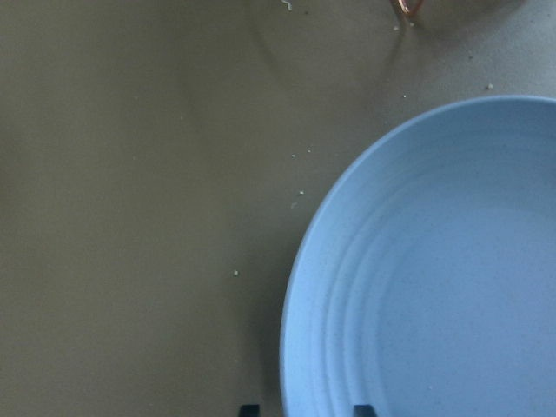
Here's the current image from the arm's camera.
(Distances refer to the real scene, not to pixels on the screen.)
The estimated distance from point column 460, row 209 to point column 313, row 214 is 3 inches.
The estimated distance from point column 313, row 143 to point column 342, row 294 is 3 inches.
The estimated distance from point column 394, row 321 to point column 197, row 234 is 4 inches.
The distance between the lens and point column 342, row 294 is 7 inches.
In this image, the depth of point column 460, row 209 is roughly 8 inches.
Measured from the camera, point column 205, row 176 is 8 inches away.
